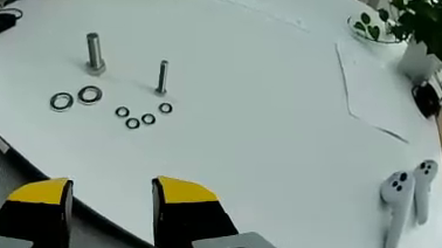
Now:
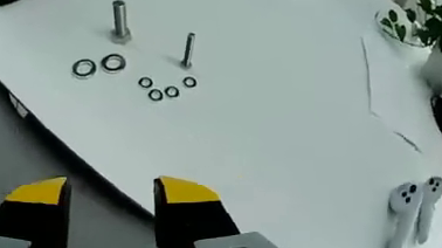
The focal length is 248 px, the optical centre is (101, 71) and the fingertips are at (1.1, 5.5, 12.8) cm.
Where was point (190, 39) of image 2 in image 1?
[163, 66]
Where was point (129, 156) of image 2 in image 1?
[109, 185]
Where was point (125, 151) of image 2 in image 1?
[106, 180]
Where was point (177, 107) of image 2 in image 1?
[154, 133]
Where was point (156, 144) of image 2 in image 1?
[136, 171]
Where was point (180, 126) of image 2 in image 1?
[158, 152]
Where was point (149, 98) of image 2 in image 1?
[126, 127]
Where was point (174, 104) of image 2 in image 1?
[151, 131]
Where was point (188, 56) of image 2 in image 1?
[163, 83]
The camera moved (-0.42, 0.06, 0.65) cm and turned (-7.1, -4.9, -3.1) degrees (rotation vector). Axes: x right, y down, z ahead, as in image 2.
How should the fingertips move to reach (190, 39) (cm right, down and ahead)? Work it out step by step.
Same point in image 1: (163, 66)
Lens distortion: small
Without the rotation = (163, 66) rotated by (7.1, 4.9, 3.1) degrees = (188, 39)
Disparity in x = 188 - 190 = -2 px, too small to triangulate
Depth by eye: about 30.9 cm
Right of the camera: about 11.6 cm
Down from the camera: about -4.3 cm
From the fingertips = (right, down, depth) - fingertips = (11.6, -4.3, 30.9) - (1.1, 5.5, 12.8) = (10.5, -9.8, 18.1) cm
Between the fingers? no
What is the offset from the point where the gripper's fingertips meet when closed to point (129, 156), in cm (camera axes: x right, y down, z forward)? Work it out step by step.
Same point in image 1: (109, 185)
Lens distortion: too large to triangulate
Depth by eye: about 26.8 cm
Right of the camera: about 3.1 cm
Down from the camera: about 9.6 cm
From the fingertips = (right, down, depth) - fingertips = (3.1, 9.6, 26.8) - (1.1, 5.5, 12.8) = (2.0, 4.1, 14.0) cm
Between the fingers? no
